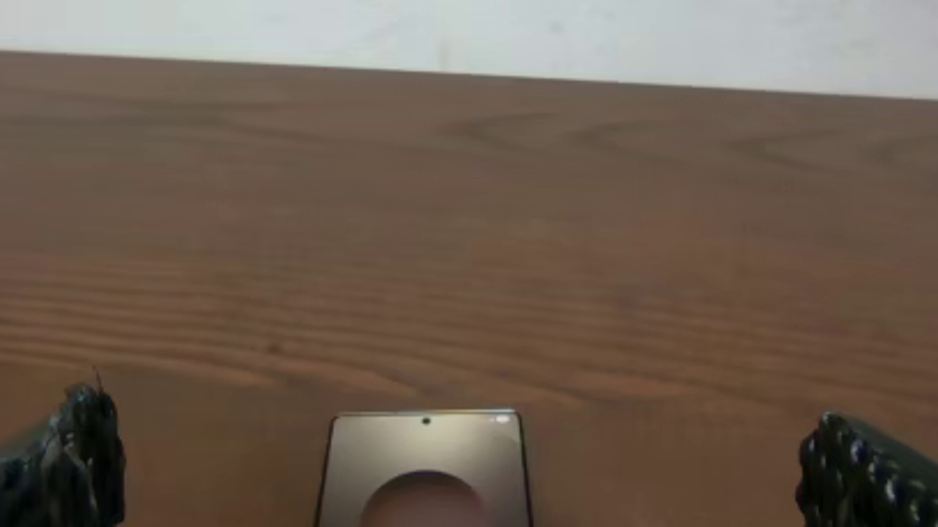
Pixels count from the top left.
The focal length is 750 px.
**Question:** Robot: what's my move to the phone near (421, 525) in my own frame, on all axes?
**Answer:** To land the fingertips on the phone near (421, 525), translate the gripper 19 mm left, 155 mm down and 118 mm forward.

